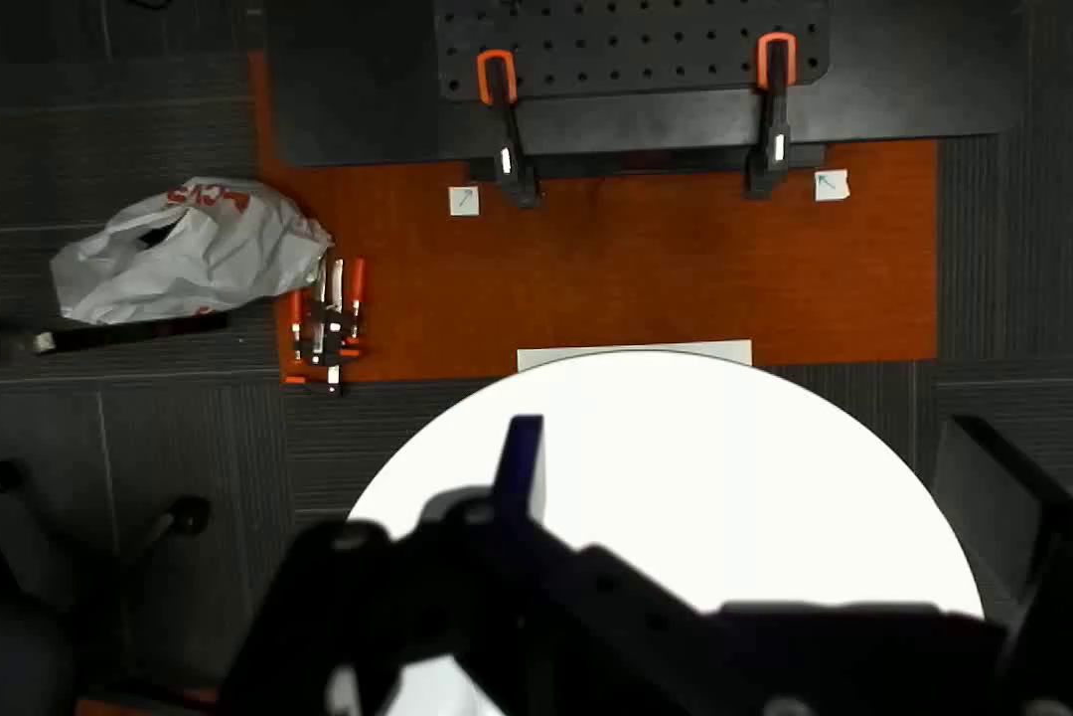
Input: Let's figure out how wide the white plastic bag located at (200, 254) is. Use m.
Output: 0.21 metres
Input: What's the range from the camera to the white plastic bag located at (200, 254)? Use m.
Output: 1.12 metres
